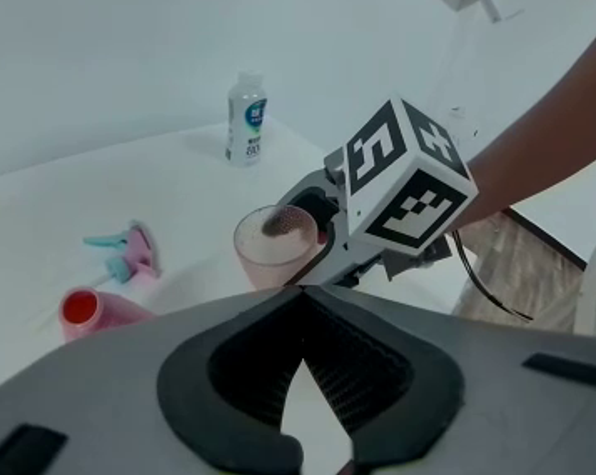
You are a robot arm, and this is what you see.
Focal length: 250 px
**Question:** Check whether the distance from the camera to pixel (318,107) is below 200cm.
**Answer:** Yes

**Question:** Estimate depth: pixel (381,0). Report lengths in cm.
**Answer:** 59.8

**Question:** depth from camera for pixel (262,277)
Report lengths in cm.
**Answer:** 22.6

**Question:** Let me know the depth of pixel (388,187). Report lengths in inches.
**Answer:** 5.1

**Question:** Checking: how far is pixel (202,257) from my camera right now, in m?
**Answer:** 0.325

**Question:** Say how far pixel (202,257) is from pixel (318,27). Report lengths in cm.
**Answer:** 68.3

